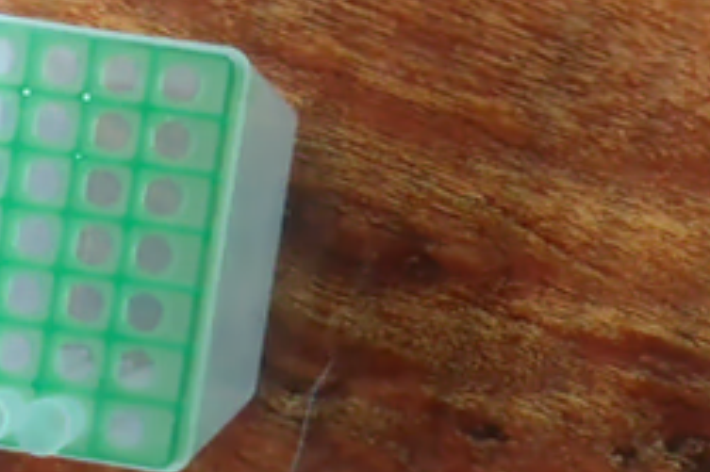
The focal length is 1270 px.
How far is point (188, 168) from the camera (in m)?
0.369
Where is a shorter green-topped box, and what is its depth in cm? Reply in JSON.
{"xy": [111, 156], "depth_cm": 36.9}
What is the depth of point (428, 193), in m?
0.504
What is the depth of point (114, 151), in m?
0.369
